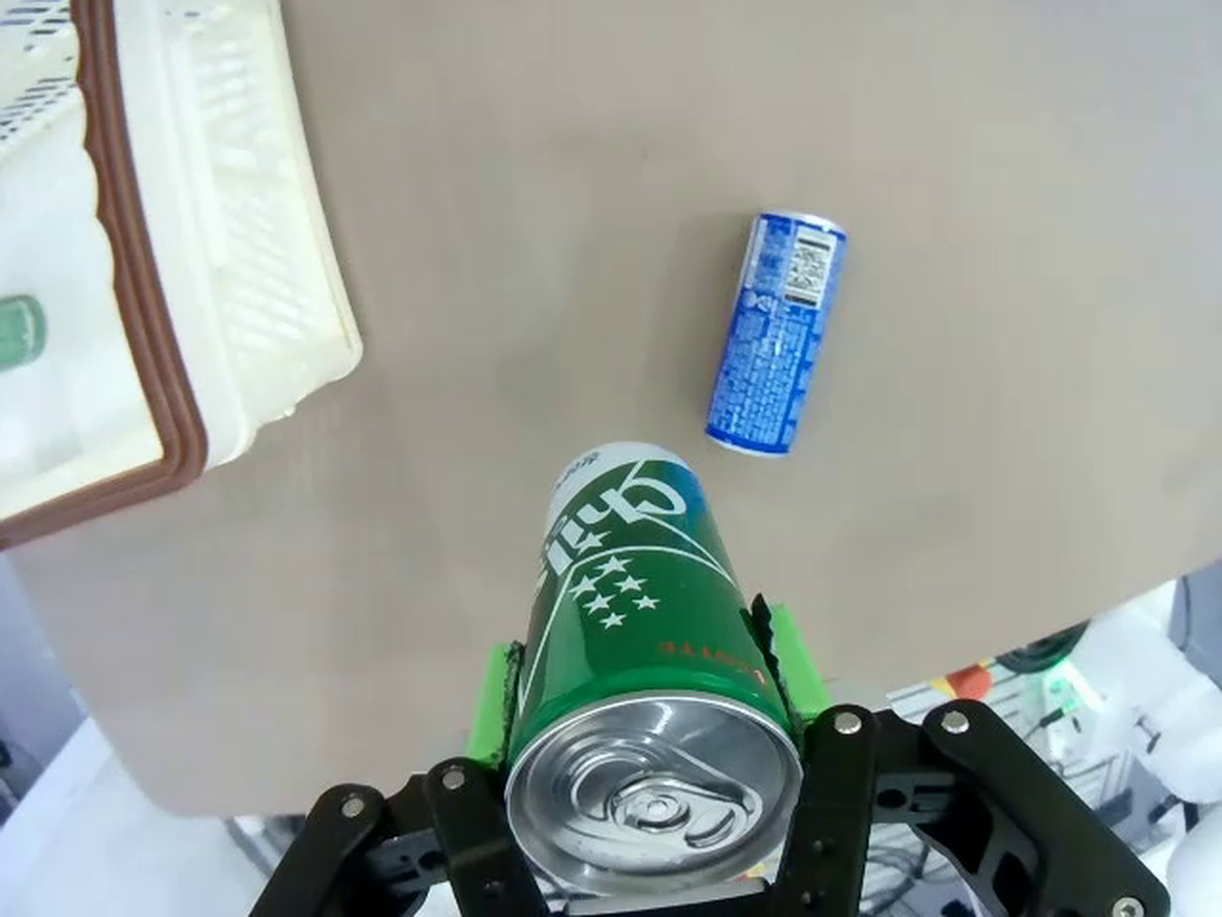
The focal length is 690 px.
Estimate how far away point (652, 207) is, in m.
0.377
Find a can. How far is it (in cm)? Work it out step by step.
Pixel: (795, 249)
Opposite edges: (744, 452), (805, 215)
Size in pixels = sqrt((805 - 744)^2 + (452 - 215)^2) = 245 px
True size: about 13.2 cm
Depth = focal length * true size / size in pixels = 690 * 13.2 / 245 = 37.2 cm
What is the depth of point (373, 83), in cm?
34.4
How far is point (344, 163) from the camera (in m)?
0.359
